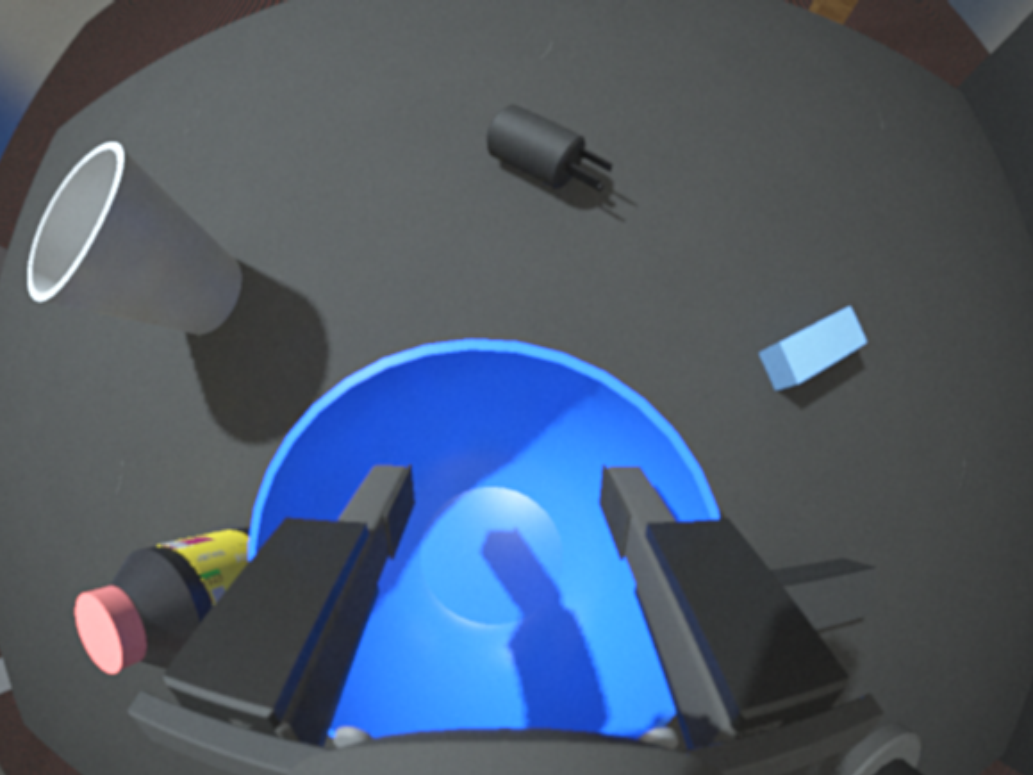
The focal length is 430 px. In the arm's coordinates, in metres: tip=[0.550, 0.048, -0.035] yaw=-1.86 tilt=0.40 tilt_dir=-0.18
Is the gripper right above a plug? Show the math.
Plug: at (541, 149)
Spot straight below the gripper: (512, 478)
Offset right in the picture: about 0.016 m
Offset up in the picture: about 0.153 m
Picture right, in the arm's axes = (cos(yaw), sin(yaw)) = (cos(-1.86), sin(-1.86)) = (-0.285, -0.958)
Picture up, in the arm's axes = (-sin(yaw), cos(yaw)) = (0.958, -0.285)
Move = offset right * picture right + offset up * picture up = 0.016 * (-0.285, -0.958) + 0.153 * (0.958, -0.285) = (0.142, -0.059) m
New position = tip + move = (0.550, 0.048) + (0.142, -0.059) = (0.692, -0.011) m
Length of the move = sqrt(0.142^2 + (-0.059)^2) = 0.154 m
Lined up (within 0.02 m)? 0.154 >= 0.02, so no
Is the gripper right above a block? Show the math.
Block: at (812, 349)
Spot straight below the gripper: (512, 478)
Offset right in the picture: about 0.146 m
Offset up in the picture: about 0.058 m
Picture right, in the arm's axes = (cos(yaw), sin(yaw)) = (cos(-1.86), sin(-1.86)) = (-0.285, -0.958)
Picture up, in the arm's axes = (-sin(yaw), cos(yaw)) = (0.958, -0.285)
Move = offset right * picture right + offset up * picture up = 0.146 * (-0.285, -0.958) + 0.058 * (0.958, -0.285) = (0.014, -0.156) m
New position = tip + move = (0.550, 0.048) + (0.014, -0.156) = (0.564, -0.108) m
Length of the move = sqrt(0.014^2 + (-0.156)^2) = 0.157 m
Lined up (within 0.02 m)? 0.157 >= 0.02, so no
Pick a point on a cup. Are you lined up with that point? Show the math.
Cup: at (131, 250)
Spot straight below the gripper: (512, 478)
Offset right in the picture: about -0.152 m
Offset up in the picture: about 0.089 m
Picture right, in the arm's axes = (cos(yaw), sin(yaw)) = (cos(-1.86), sin(-1.86)) = (-0.285, -0.958)
Picture up, in the arm's axes = (-sin(yaw), cos(yaw)) = (0.958, -0.285)
Move = offset right * picture right + offset up * picture up = -0.152 * (-0.285, -0.958) + 0.089 * (0.958, -0.285) = (0.129, 0.120) m
New position = tip + move = (0.550, 0.048) + (0.129, 0.120) = (0.679, 0.168) m
Length of the move = sqrt(0.129^2 + 0.120^2) = 0.176 m
Lined up (within 0.02 m)? 0.176 >= 0.02, so no
